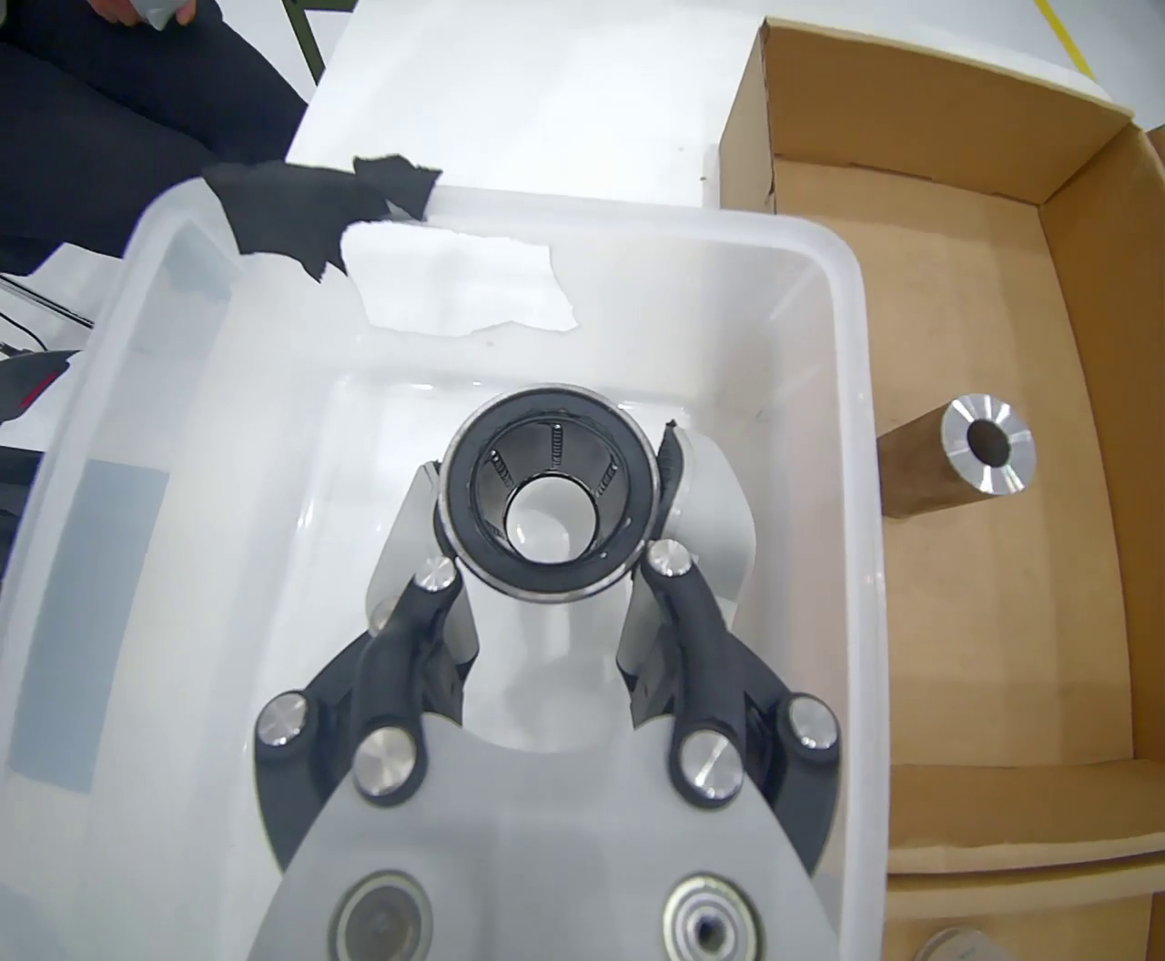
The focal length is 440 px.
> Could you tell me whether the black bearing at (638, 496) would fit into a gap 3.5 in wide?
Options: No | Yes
Yes
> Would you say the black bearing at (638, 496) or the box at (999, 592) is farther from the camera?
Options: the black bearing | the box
the box
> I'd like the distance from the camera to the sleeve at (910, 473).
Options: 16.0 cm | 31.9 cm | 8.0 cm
16.0 cm
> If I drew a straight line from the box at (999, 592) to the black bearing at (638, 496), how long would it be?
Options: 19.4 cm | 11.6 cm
19.4 cm
